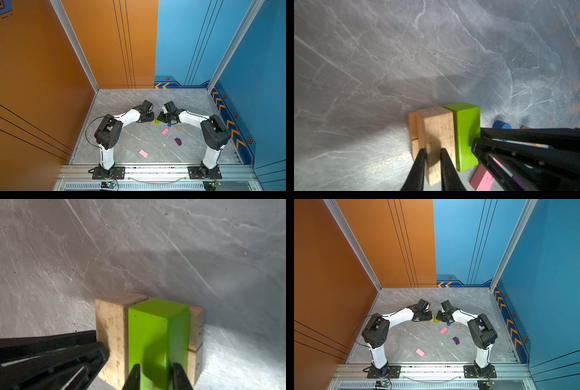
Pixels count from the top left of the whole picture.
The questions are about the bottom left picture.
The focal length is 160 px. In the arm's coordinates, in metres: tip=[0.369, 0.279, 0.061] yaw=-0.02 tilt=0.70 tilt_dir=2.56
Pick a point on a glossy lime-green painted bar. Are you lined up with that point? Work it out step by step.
Glossy lime-green painted bar: at (153, 323)
Where the gripper would land, going straight down: (154, 372)
Offset right in the picture ≈ -0.001 m
Offset up in the picture ≈ 0.027 m
Picture right, in the arm's axes = (cos(yaw), sin(yaw)) = (cos(-0.02), sin(-0.02)) = (1.000, -0.020)
Picture up, in the arm's axes = (-sin(yaw), cos(yaw)) = (0.020, 1.000)
Move = offset right × picture right + offset up × picture up = -0.001 × (1.000, -0.020) + 0.027 × (0.020, 1.000) = (0.000, 0.027) m
Goal = tip + move = (0.369, 0.279) + (0.000, 0.027) = (0.369, 0.306) m
Length of the move = √(0.000² + 0.027²) = 0.027 m
Lined up (within 0.02 m)? 0.027 ≥ 0.02, so no
